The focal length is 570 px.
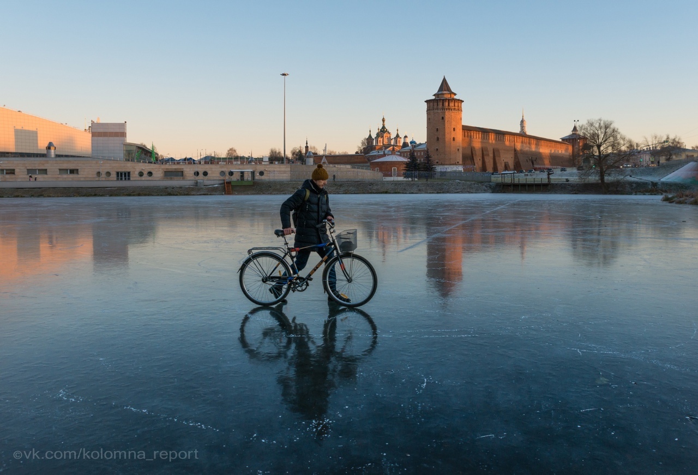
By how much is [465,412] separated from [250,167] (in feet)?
247

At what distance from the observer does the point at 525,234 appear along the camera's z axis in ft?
48.9

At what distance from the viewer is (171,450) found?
3180 millimetres

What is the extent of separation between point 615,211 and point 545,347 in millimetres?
23446

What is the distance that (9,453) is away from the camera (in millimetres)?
3141

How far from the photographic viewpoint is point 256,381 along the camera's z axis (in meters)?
4.22

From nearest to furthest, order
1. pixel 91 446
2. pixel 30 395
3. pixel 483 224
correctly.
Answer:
1. pixel 91 446
2. pixel 30 395
3. pixel 483 224

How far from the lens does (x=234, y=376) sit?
170 inches

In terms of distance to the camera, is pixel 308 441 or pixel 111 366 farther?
pixel 111 366

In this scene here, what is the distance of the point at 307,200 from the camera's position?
6688 mm

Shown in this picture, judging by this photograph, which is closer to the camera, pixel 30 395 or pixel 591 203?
pixel 30 395

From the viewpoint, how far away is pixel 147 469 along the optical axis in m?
3.00

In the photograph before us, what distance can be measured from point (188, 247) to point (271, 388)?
28.6 feet

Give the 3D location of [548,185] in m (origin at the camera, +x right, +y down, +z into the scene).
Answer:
(23.51, -6.06, 66.94)

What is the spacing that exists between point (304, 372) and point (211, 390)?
0.74m

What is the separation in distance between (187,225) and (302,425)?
15509mm

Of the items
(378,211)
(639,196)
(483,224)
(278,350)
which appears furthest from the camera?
(639,196)

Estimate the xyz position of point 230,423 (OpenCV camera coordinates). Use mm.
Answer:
(-722, 1140, 3482)

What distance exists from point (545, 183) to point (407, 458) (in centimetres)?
6907

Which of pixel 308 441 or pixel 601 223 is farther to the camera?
pixel 601 223

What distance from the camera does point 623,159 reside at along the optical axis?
6159cm

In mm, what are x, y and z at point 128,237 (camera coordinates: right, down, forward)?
(-5540, -7, 14328)

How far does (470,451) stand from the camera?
316cm
